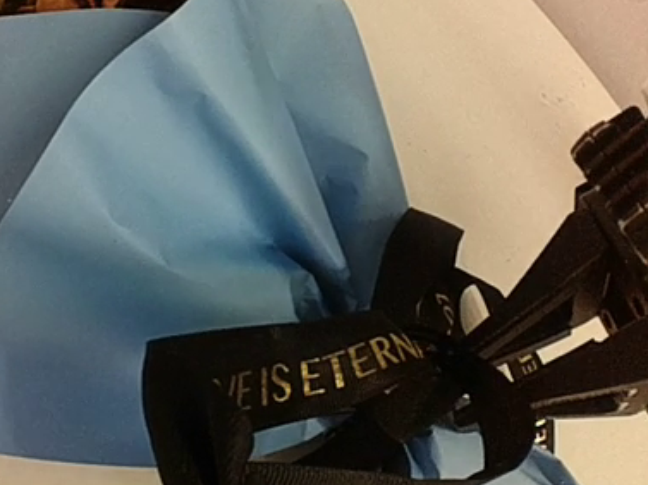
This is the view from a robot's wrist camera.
- Estimate the distance between the camera and pixel (306,384). Reply in plain English.
- 14.3 cm from the camera.
- Is pixel (540,71) or pixel (59,47) the nearer one? Reply in plain English.
- Pixel (59,47) is closer.
- Tell me the distance from the viewpoint to pixel (430,11). Reply in plain English.
- Roughly 47.6 cm from the viewpoint.
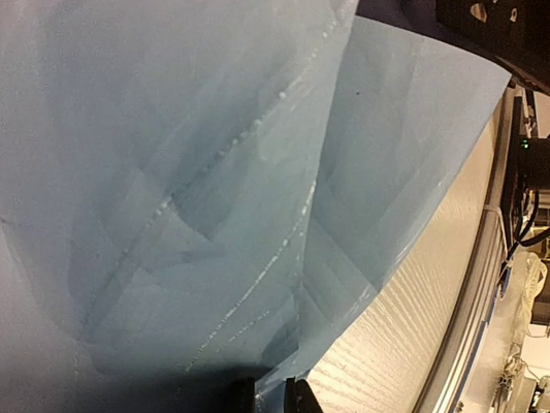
- Estimate the distance between the camera and pixel (83,166). Reply in plain English.
- 6.3 cm from the camera.
- Is pixel (347,356) or pixel (249,352) the nearer one? Reply in plain English.
- Pixel (249,352) is closer.
- Tell me the distance from the viewpoint to pixel (308,257). Reply in plain English.
- Roughly 11.3 cm from the viewpoint.
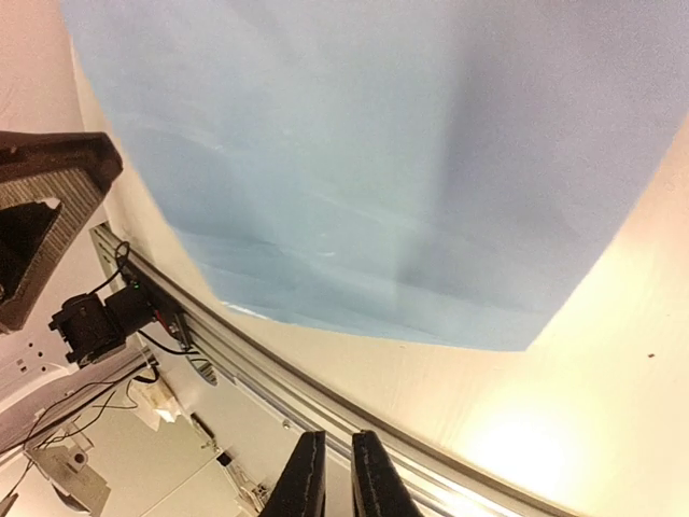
- Estimate the distance between the camera and pixel (523,212). Reply in plain English.
- 13.8 cm from the camera.
- Is pixel (151,416) or pixel (243,206) the nearer one? Reply in plain English.
- Pixel (243,206) is closer.
- Tell me the distance from the viewpoint to pixel (538,306). Reply in plain English.
- Roughly 15.1 cm from the viewpoint.
